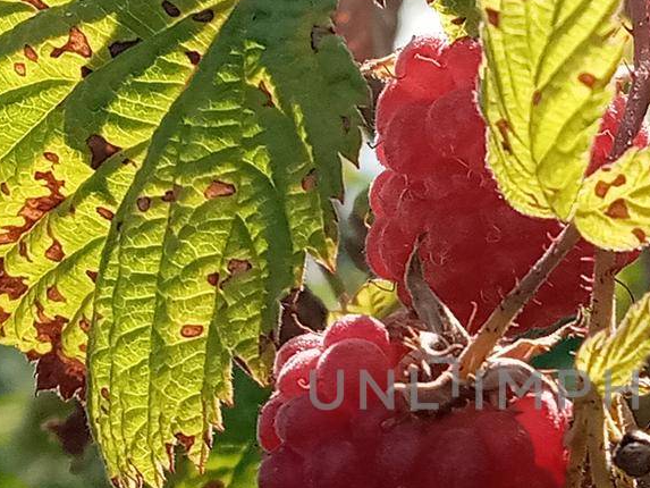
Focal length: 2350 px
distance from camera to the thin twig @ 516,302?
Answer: 0.150 m
